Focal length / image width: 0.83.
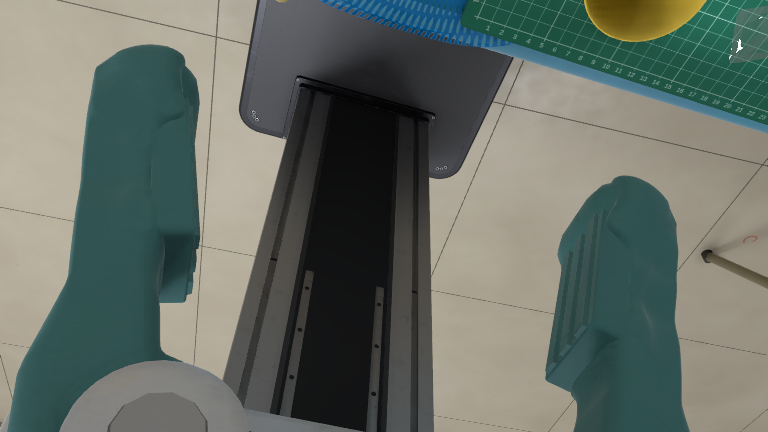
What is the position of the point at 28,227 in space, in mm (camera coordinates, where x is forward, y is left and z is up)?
(1646, 908, -29)

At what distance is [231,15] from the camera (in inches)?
48.82

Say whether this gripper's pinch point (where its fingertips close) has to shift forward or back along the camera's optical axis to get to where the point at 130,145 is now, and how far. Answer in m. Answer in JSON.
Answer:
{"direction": "back", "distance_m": 0.030}

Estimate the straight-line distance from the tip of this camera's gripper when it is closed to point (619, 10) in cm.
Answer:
33.4

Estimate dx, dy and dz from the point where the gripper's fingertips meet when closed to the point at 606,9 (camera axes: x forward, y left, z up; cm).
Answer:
(27.5, -13.5, 11.7)

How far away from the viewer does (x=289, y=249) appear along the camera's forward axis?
2.543 feet

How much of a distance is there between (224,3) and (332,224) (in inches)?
24.44

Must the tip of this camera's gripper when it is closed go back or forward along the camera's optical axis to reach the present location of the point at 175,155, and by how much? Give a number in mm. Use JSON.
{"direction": "back", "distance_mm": 29}

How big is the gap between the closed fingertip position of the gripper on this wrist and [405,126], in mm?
932

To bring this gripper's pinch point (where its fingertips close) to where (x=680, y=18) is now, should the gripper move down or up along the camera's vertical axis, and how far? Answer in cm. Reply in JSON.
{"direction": "up", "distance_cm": 10.5}

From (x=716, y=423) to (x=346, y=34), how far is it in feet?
6.160

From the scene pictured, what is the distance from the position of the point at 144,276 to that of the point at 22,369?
17mm

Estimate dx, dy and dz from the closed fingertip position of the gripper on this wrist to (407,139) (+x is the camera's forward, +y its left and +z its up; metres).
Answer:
(0.896, -0.035, 0.110)

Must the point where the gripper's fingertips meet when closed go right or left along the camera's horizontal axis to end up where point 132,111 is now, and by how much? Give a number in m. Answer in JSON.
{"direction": "left", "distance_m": 0.040}

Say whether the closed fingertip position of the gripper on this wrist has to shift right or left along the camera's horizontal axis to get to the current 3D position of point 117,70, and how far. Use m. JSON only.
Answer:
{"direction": "left", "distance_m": 0.043}

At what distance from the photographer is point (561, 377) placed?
0.102 meters

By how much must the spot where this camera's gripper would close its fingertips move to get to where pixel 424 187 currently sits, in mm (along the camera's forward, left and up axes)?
(819, -57, 31)

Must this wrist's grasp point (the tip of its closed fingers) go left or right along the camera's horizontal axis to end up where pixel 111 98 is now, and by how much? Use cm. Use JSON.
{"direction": "left", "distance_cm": 4.3}

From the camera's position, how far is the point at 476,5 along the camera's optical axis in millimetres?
428

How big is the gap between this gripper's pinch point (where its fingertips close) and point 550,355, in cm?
4.5
